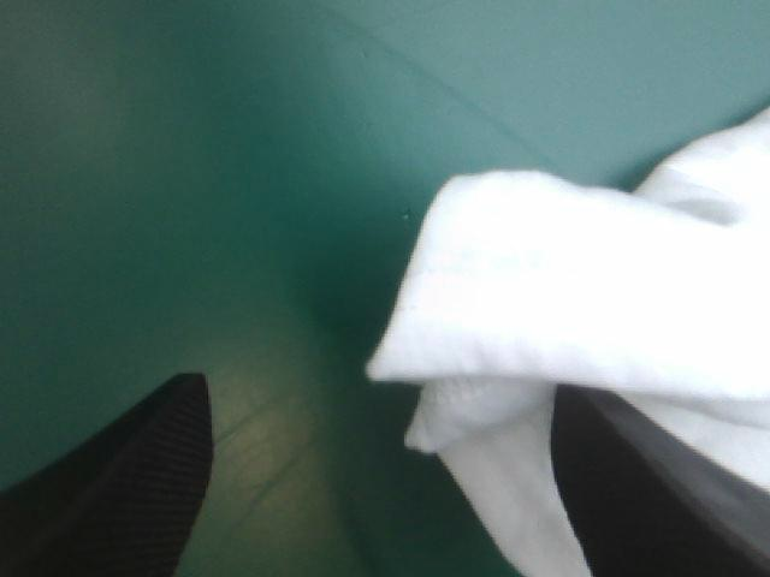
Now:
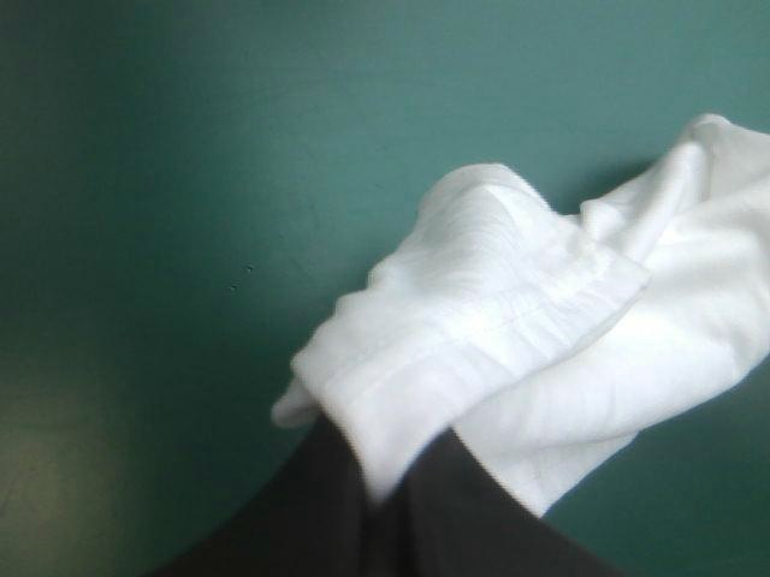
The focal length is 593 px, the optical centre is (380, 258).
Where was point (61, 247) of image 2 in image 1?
out of view
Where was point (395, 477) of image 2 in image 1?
moved
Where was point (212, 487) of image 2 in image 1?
out of view
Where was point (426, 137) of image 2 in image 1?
out of view
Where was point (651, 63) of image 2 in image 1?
out of view
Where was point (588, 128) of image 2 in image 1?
out of view
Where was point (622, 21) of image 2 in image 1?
out of view
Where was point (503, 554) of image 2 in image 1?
on the gripper
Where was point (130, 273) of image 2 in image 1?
out of view
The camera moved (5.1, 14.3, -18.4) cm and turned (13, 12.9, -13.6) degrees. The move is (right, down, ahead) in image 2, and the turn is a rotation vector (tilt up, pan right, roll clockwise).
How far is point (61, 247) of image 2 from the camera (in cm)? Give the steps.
Match in image 1: out of view, so can't triangulate
Depth by eye ≈ 31.4 cm
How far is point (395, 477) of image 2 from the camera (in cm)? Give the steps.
Match in image 1: it moved, so can't triangulate
Depth by eye ≈ 9.1 cm
